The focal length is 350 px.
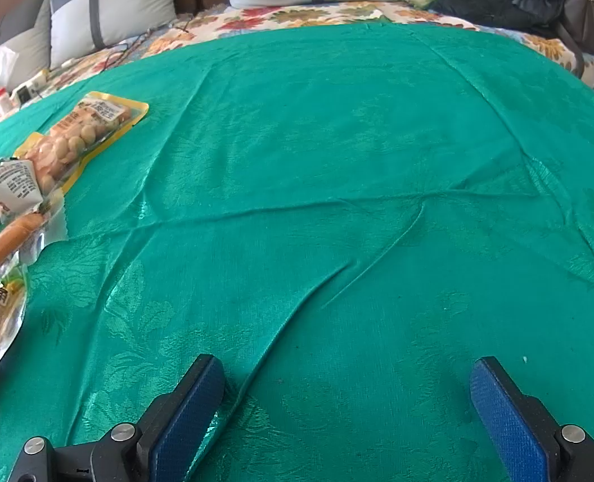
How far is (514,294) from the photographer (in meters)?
0.12

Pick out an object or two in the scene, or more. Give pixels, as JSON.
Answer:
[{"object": "snacks", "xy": [10, 242]}]

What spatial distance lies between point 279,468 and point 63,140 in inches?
10.84

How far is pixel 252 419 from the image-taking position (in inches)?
4.15

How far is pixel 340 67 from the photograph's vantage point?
0.968 feet

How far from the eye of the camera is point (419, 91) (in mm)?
250

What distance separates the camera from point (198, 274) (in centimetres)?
15.0

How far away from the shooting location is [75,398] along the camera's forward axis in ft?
0.38

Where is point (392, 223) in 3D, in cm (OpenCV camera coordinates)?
(4.4, -0.9, 15.7)

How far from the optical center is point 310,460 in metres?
0.09

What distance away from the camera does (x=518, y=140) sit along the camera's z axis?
19.8 cm

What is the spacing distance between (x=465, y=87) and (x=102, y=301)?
310mm

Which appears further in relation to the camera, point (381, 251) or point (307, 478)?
point (381, 251)

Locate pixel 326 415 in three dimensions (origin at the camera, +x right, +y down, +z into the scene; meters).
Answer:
(0.009, 0.058, 0.104)

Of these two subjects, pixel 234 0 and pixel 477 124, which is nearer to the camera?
pixel 477 124

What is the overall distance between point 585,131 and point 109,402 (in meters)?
0.37

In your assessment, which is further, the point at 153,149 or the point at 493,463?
the point at 153,149

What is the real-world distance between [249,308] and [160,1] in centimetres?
126.7
